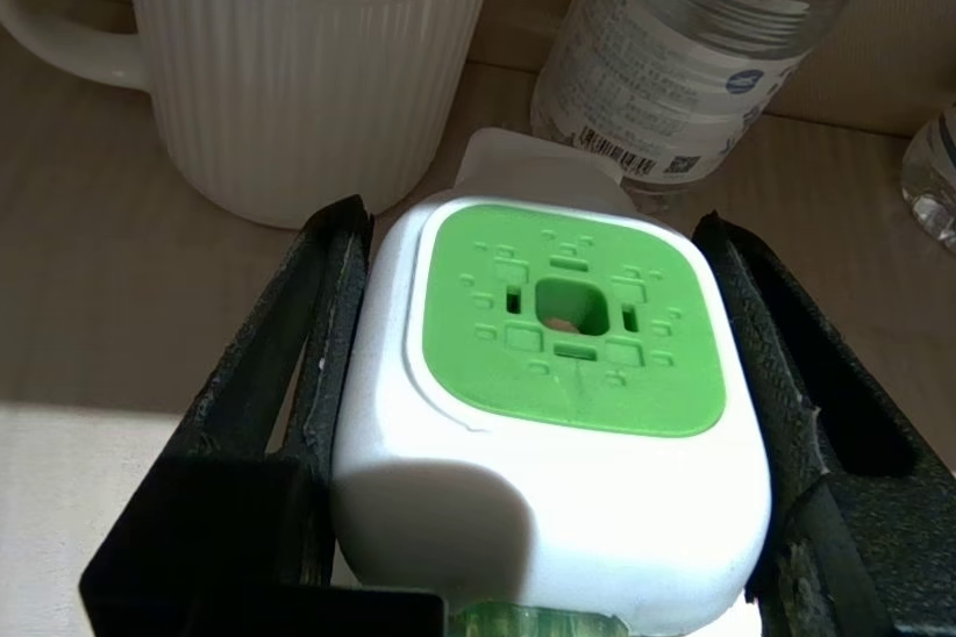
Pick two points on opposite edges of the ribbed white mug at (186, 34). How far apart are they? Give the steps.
Actual size ~ 13.0 cm
Edge pixels: (11, 34), (472, 34)
Apparent size = 472 - 11 = 461 px
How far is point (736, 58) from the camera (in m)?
0.200
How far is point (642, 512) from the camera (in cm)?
7.5
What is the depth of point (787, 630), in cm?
7.9
